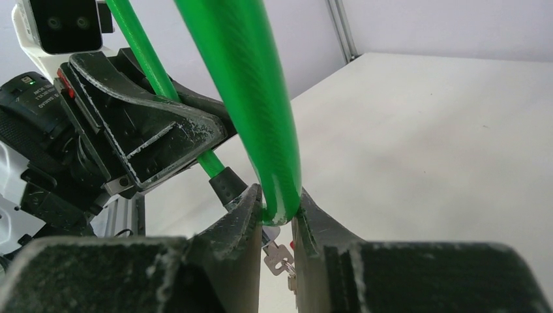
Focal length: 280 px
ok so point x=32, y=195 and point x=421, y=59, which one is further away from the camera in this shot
point x=421, y=59
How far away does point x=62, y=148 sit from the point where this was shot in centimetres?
about 25.2 centimeters
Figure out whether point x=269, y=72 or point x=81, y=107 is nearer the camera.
point x=269, y=72
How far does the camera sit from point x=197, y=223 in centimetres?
about 49.1 centimeters
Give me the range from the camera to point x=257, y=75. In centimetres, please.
about 6.5 centimeters
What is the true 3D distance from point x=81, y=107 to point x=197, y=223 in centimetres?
about 33.7 centimeters
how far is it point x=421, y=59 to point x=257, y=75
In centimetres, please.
about 67.4 centimeters
